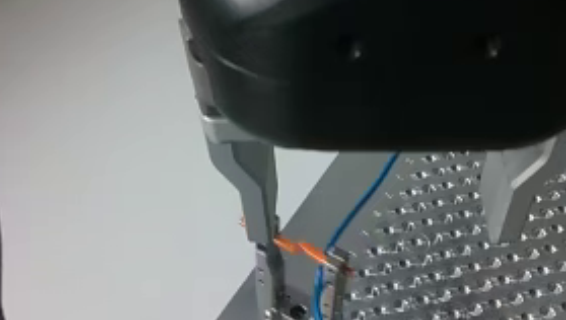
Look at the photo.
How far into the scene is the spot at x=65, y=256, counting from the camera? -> ~40.9 centimetres
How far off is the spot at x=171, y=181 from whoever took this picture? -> ~45.7 centimetres
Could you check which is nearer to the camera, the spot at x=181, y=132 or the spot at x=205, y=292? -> the spot at x=205, y=292
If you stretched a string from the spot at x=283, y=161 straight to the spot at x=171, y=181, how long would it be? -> ~8.3 centimetres
